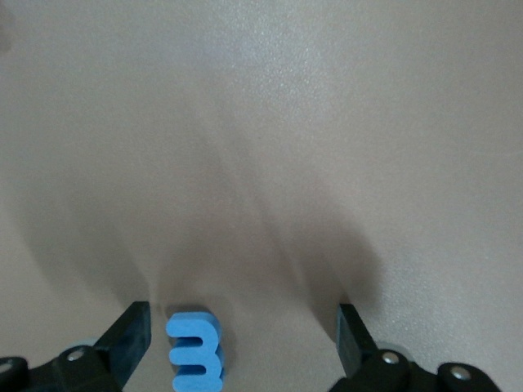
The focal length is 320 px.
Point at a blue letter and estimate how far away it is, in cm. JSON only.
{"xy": [195, 357], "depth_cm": 14.6}
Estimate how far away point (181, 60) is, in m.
0.140
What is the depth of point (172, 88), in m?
0.141
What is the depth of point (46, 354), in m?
0.161
